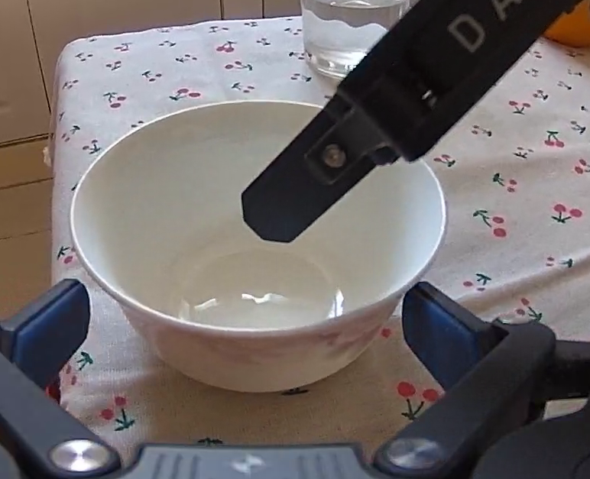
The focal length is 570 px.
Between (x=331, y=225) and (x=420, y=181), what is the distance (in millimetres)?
38

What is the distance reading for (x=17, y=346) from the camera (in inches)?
4.04

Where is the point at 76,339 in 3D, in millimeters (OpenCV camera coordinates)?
(-52, 26, 131)

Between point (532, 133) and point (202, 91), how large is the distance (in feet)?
0.639

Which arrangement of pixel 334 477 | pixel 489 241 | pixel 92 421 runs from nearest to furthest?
1. pixel 334 477
2. pixel 92 421
3. pixel 489 241

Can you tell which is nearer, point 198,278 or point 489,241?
point 198,278

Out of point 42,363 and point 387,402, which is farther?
point 387,402

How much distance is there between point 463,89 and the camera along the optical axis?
91 mm

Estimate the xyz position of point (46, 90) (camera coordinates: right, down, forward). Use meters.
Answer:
(-0.493, -0.286, 1.026)

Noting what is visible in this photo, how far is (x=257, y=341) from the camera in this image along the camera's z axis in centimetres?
12.8

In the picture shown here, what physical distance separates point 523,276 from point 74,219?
17.1cm

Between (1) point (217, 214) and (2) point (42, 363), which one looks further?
(1) point (217, 214)

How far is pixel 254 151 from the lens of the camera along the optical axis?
20.3cm

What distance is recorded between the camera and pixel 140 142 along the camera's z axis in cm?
18.5

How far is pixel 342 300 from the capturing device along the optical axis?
192mm

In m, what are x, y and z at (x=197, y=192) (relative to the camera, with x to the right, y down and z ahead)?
(-0.034, -0.016, 0.199)

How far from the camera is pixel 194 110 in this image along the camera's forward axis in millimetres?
194

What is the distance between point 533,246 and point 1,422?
8.65 inches

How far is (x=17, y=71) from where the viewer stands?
97.6cm

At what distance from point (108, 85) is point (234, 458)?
1.016 ft

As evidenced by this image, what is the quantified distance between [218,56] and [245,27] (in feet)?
0.178

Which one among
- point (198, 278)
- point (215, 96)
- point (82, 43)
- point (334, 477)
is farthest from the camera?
point (82, 43)

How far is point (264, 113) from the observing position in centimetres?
19.9
